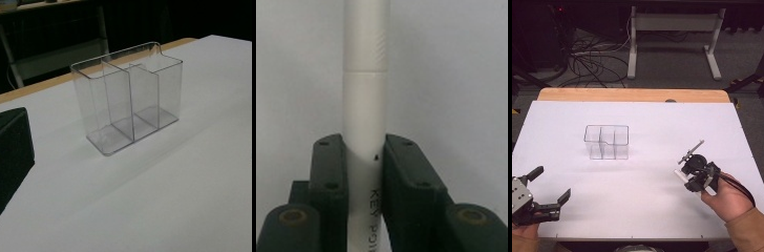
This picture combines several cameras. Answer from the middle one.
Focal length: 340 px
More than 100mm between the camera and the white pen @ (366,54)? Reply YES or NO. NO
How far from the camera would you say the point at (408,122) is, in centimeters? approx. 15.6cm
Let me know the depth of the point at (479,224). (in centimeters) approx. 6.6cm
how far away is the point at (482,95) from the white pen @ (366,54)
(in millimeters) approx. 101mm
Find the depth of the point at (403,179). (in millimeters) approx. 71mm
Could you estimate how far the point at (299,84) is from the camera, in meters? approx. 0.146m
